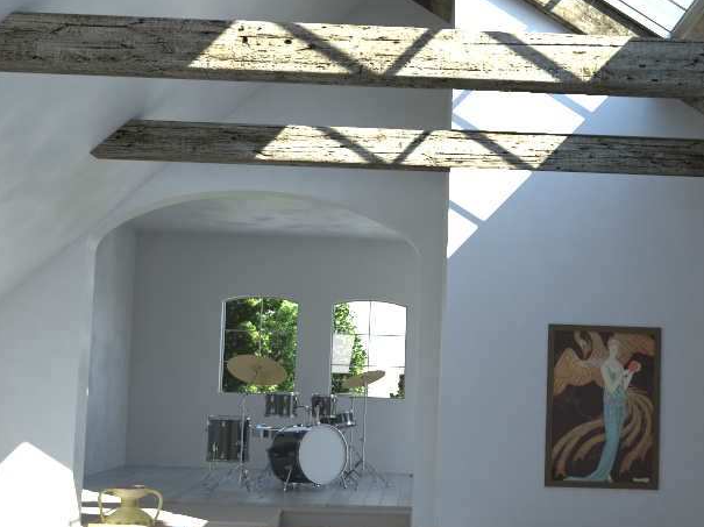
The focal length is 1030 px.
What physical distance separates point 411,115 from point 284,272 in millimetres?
5454

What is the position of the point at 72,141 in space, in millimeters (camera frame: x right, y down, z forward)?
(-1717, -751, 6602)

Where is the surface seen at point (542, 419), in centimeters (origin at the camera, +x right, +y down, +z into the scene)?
(123, 100, 654)

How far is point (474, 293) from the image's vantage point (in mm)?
6657

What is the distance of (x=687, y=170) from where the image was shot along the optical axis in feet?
21.9

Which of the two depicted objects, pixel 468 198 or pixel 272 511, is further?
pixel 272 511

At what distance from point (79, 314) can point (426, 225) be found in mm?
2738

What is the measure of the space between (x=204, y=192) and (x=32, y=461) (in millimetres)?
2415

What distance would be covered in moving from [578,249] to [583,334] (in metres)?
0.56

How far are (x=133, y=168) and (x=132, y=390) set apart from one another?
606 cm

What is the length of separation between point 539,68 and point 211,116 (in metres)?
3.69

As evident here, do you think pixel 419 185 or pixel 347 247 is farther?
pixel 347 247

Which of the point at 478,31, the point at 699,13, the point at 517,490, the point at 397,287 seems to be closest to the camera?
the point at 478,31

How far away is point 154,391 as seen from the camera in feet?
43.2

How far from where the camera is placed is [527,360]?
659 centimetres

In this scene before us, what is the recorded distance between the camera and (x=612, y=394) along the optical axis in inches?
257

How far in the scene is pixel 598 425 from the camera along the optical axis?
651 centimetres

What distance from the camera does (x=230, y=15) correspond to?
6670 mm

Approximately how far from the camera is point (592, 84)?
188 inches

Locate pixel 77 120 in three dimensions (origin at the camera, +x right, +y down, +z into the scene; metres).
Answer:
(-1.64, -0.85, 6.40)

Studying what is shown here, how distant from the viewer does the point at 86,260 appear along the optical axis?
8180 mm

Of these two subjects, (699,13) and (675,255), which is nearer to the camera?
(699,13)

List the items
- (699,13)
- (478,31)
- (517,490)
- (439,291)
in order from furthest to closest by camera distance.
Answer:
(439,291), (517,490), (699,13), (478,31)
